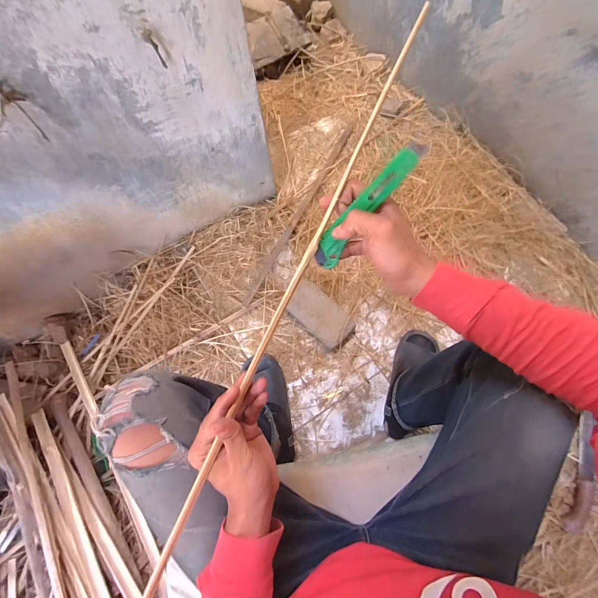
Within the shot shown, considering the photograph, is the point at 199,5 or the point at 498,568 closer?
the point at 498,568

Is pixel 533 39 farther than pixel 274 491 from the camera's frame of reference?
Yes

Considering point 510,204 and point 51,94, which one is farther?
point 510,204

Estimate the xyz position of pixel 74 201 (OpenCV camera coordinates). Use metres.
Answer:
(-0.498, -0.214, 0.774)

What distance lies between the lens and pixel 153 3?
583mm

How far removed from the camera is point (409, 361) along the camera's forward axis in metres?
0.862

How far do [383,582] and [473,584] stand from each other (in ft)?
0.473

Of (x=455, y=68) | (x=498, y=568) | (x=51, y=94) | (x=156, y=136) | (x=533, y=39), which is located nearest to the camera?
(x=498, y=568)

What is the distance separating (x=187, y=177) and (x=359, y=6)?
107.2 centimetres

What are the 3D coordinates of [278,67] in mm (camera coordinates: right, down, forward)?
(-73, -906, 1337)

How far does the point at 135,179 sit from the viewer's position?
2.663 ft

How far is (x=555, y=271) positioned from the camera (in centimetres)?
96.4

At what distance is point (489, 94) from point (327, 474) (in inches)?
47.88

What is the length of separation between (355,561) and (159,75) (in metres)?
0.893

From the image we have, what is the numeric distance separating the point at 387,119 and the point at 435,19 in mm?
300

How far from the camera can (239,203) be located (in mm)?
1057

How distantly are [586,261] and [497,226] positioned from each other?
281 millimetres

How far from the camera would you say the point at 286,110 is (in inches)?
50.97

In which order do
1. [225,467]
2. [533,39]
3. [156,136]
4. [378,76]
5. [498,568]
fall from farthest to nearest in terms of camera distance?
1. [378,76]
2. [533,39]
3. [156,136]
4. [498,568]
5. [225,467]

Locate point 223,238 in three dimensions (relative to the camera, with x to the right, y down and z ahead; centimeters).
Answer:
(-23.5, -18.8, 106.0)

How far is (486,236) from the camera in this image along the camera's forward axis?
101.4cm

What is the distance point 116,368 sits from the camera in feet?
3.081

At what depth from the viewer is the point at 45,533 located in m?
0.758
